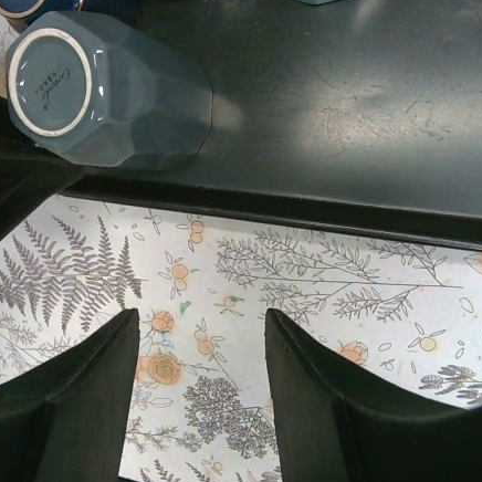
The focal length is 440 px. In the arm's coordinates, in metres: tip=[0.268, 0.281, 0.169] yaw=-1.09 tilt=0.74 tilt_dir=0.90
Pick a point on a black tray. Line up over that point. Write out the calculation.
Black tray: at (393, 115)
Going straight down, the gripper lands at: (286, 247)
Error right in the image ≈ 0.060 m
Error up in the image ≈ 0.083 m
Image right, in the arm's axes = (cos(yaw), sin(yaw)) = (cos(-1.09), sin(-1.09)) = (0.462, -0.887)
Image up, in the arm's axes = (-sin(yaw), cos(yaw)) = (0.887, 0.462)
Move = error right × image right + error up × image up = 0.060 × (0.462, -0.887) + 0.083 × (0.887, 0.462) = (0.101, -0.015) m
New position = tip + move = (0.268, 0.281) + (0.101, -0.015) = (0.369, 0.266) m
Distance to move = √(0.101² + (-0.015)²) = 0.102 m
Lined up to begin with (within 0.02 m)? 0.102 ≥ 0.02, so no
